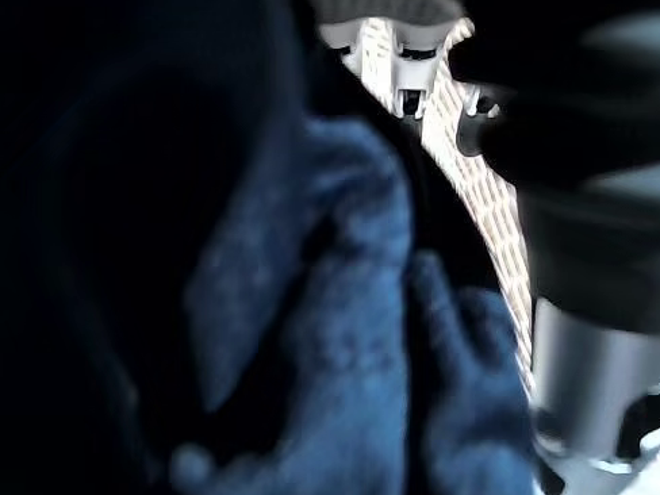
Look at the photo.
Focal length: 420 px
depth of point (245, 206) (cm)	7.1
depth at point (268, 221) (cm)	7.1
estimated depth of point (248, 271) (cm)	7.1
